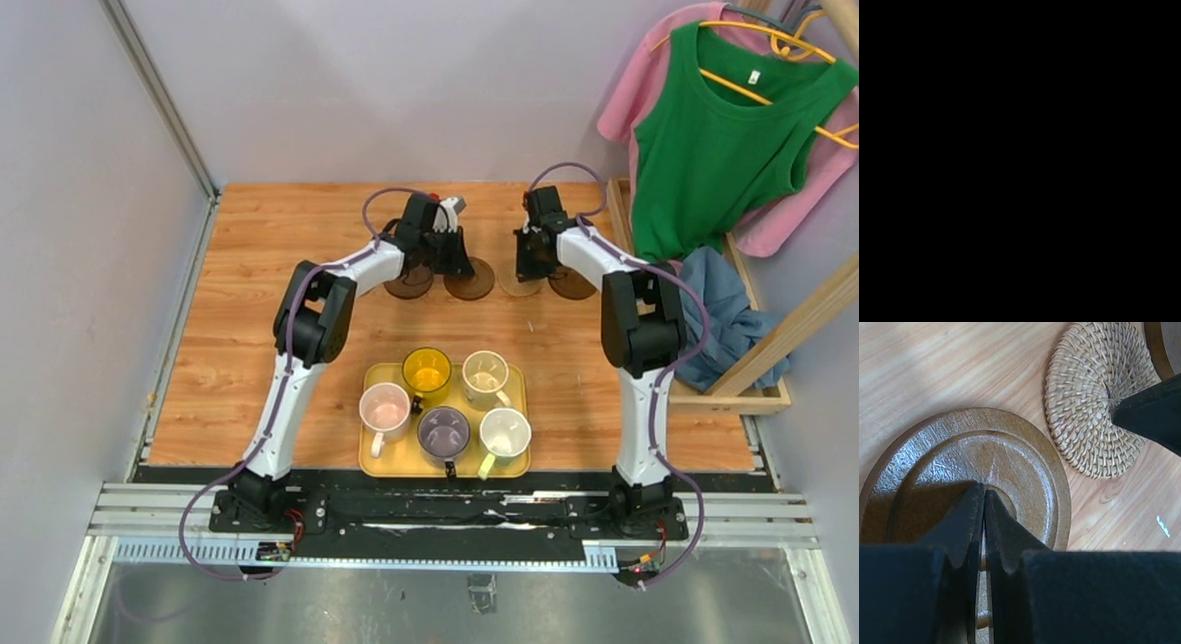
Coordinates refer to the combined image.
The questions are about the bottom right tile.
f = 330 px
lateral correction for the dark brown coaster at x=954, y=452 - Left
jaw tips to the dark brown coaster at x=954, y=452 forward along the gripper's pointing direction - 0.7 centimeters
